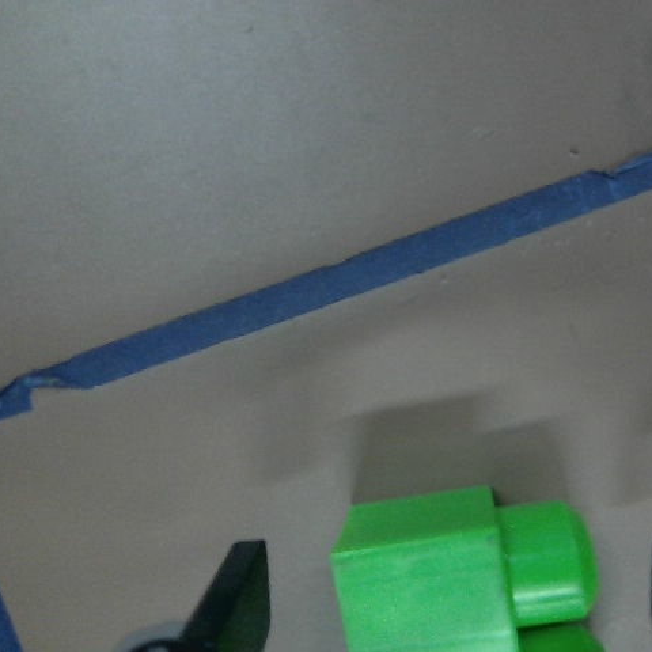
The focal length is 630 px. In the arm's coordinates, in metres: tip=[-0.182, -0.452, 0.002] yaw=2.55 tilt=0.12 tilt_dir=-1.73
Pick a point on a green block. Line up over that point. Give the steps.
Green block: pixel (444, 571)
Spot straight below the gripper: (456, 553)
Gap right in the picture ~ -0.003 m
Gap up in the picture ~ 0.004 m
Picture right, in the arm's axes = (cos(yaw), sin(yaw)) = (cos(2.55), sin(2.55)) = (-0.830, 0.558)
Picture up, in the arm's axes = (-sin(yaw), cos(yaw)) = (-0.558, -0.830)
Move = gap right * picture right + gap up * picture up = -0.003 * (-0.830, 0.558) + 0.004 * (-0.558, -0.830) = (0.000, -0.005) m
Goal = tip + move = (-0.182, -0.452) + (0.000, -0.005) = (-0.182, -0.457) m
Length of the move = sqrt(0.000**2 + (-0.005)**2) = 0.005 m
Lined up already (within 0.02 m)? 0.005 < 0.02, so yes
